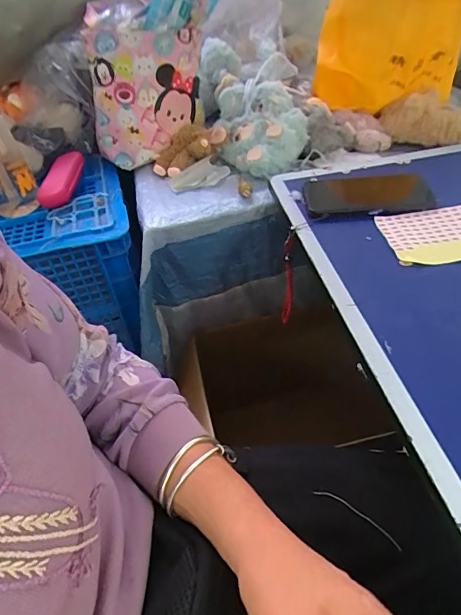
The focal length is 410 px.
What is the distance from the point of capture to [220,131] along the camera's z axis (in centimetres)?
67.4

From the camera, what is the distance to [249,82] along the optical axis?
2.425 ft

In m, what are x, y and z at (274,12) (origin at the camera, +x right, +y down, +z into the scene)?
(0.084, -0.566, 0.791)

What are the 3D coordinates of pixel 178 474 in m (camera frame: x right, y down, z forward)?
(-0.041, 0.129, 0.318)

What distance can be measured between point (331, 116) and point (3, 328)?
60.8 centimetres

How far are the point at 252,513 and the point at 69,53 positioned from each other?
76.5cm

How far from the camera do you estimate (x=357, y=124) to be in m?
0.685

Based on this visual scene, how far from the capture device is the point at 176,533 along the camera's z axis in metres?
0.306

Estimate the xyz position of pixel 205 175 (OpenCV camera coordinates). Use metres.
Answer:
(-0.040, -0.212, 0.663)

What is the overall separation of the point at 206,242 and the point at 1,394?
442 millimetres

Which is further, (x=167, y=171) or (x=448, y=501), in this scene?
(x=167, y=171)

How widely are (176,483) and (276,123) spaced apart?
0.538 m

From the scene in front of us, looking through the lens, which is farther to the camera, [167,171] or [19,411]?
[167,171]

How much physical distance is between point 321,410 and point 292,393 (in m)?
0.073

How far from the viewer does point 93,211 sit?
632 millimetres

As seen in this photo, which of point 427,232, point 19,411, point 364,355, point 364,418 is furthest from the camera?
point 364,418

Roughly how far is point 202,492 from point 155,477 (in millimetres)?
60

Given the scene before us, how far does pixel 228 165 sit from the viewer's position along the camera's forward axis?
2.286 feet

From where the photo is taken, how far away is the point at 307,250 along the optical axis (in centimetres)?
49.4

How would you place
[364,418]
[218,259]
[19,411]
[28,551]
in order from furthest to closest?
[364,418]
[218,259]
[19,411]
[28,551]

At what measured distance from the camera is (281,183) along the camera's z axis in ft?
1.965

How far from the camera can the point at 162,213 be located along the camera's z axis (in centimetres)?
62.0
